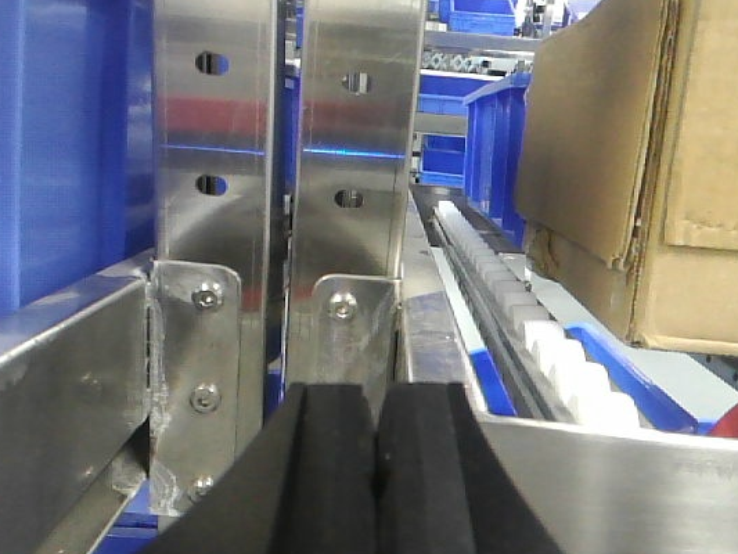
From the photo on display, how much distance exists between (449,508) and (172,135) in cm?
19.8

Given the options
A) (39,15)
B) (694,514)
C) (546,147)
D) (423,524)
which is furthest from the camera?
(546,147)

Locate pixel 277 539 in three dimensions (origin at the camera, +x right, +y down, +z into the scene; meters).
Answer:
(-0.010, 0.028, 0.077)

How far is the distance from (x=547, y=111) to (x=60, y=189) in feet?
1.277

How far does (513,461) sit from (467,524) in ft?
0.308

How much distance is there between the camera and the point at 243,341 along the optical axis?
0.288 m

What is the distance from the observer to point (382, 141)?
0.902 ft

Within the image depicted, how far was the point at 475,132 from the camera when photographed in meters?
1.063

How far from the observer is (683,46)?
301 millimetres

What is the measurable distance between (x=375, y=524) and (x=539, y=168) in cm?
52.1

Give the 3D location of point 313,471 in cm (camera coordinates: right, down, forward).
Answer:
(-0.7, 2.6, 9.3)

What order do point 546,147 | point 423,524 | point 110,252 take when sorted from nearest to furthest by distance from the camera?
point 423,524 → point 110,252 → point 546,147

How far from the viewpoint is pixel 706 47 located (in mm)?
295

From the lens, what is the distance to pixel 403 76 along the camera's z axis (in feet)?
0.840

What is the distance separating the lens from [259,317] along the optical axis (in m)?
0.280

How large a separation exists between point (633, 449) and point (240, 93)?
0.608ft

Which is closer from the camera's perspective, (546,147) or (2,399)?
(2,399)

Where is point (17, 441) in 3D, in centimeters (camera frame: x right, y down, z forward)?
(-10.2, 4.7, 20.3)

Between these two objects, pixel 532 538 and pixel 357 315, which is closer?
pixel 532 538

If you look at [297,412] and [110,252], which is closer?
[297,412]

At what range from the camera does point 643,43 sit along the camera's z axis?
33.1 cm

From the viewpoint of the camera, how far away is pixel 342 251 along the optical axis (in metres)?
0.290

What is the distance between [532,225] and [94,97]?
38.0 centimetres
